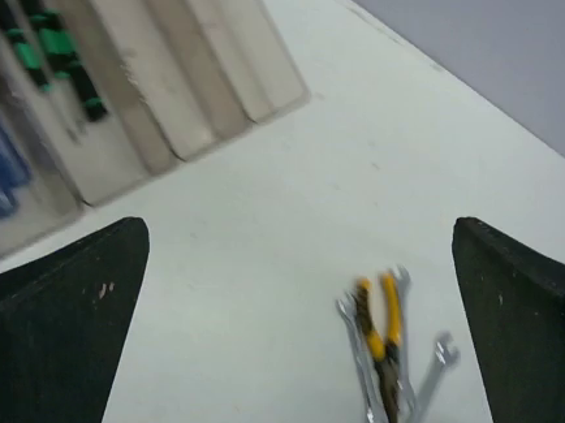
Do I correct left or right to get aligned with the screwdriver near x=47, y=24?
For the screwdriver near x=47, y=24, it's left.
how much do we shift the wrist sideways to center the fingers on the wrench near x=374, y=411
6.3 cm right or so.
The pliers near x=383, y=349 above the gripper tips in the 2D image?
No.
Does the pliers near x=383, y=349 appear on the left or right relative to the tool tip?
It's right for the pliers near x=383, y=349.
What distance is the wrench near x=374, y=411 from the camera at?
The depth is 52.0 cm.
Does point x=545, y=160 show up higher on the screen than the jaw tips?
Yes.
